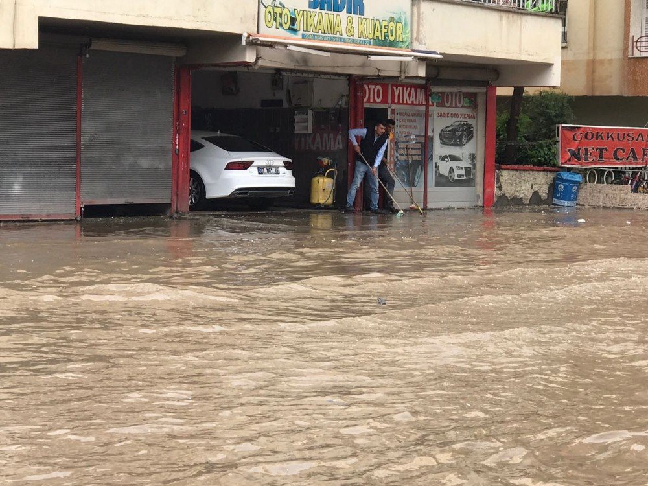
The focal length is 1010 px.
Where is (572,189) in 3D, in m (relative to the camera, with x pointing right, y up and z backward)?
(5.89, 1.27, -24.00)

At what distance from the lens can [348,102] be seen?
67.8ft

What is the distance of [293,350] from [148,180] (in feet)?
35.9

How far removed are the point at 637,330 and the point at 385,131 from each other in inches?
473

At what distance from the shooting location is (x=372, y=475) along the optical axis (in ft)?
14.7

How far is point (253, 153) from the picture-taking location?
18.5 meters

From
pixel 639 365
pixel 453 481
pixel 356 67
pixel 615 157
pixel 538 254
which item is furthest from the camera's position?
pixel 615 157

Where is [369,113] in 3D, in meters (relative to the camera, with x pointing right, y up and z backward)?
(0.96, 2.75, -21.53)

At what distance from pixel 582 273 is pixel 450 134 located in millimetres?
11336

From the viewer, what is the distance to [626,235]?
1627 centimetres

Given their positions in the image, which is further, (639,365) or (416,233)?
(416,233)

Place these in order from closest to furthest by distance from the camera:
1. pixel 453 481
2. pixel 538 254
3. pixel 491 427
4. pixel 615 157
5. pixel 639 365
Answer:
pixel 453 481 < pixel 491 427 < pixel 639 365 < pixel 538 254 < pixel 615 157

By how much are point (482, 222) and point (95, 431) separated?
14145mm

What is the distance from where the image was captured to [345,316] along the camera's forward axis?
8.32 metres

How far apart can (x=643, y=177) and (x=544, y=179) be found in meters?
2.98

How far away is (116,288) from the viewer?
9234 mm

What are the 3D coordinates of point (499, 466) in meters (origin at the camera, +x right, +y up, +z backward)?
(0.81, -1.03, -4.67)

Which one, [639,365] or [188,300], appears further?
[188,300]

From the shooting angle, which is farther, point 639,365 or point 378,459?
point 639,365

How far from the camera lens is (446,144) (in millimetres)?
22266

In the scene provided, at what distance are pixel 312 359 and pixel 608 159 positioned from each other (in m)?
19.8

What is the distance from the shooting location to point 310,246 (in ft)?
43.7

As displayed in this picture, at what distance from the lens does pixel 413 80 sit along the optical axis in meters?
21.2
